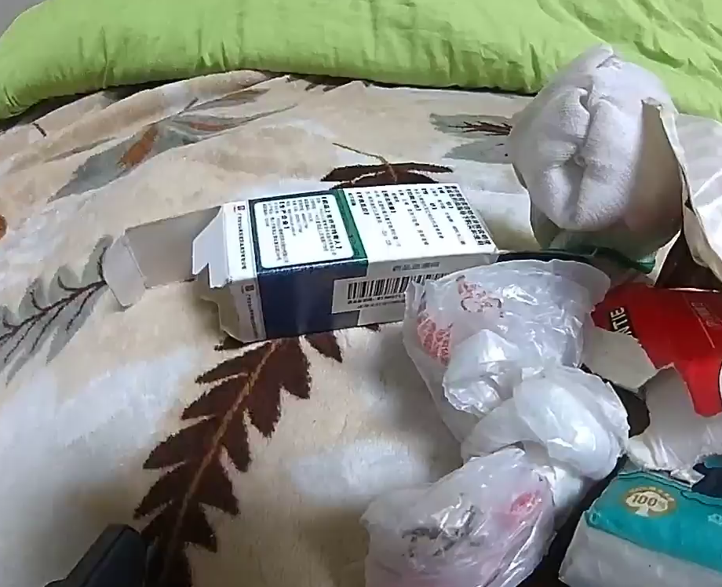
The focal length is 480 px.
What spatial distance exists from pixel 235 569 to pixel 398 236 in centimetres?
9.6

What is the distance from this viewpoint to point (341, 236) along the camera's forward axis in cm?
13.4

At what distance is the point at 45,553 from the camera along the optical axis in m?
0.09

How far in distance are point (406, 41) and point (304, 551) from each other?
0.38 metres

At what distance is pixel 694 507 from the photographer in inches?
2.66

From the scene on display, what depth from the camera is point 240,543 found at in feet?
0.32

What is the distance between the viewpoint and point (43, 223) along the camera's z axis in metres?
0.23

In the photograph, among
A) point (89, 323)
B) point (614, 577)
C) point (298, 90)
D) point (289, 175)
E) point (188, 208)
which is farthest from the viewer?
point (298, 90)

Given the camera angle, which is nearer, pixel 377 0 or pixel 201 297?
pixel 201 297

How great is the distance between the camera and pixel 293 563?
0.306 feet

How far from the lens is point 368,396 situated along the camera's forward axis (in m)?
0.13

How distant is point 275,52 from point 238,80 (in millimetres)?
38

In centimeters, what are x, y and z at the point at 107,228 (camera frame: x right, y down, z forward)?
(-11.1, -3.3, 19.4)

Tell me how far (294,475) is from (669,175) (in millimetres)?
121

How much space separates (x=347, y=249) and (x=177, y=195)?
0.11 metres

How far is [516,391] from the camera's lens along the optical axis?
0.09 meters

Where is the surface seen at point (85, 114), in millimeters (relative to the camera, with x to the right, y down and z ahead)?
(-249, -179, 375)

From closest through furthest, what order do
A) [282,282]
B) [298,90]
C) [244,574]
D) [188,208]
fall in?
[244,574]
[282,282]
[188,208]
[298,90]

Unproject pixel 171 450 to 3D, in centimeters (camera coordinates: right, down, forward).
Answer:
(-5.1, 4.0, 11.6)

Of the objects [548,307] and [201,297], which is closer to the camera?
[548,307]

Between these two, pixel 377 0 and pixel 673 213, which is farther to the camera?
pixel 377 0

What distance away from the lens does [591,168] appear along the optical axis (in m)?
0.11

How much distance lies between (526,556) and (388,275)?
82mm
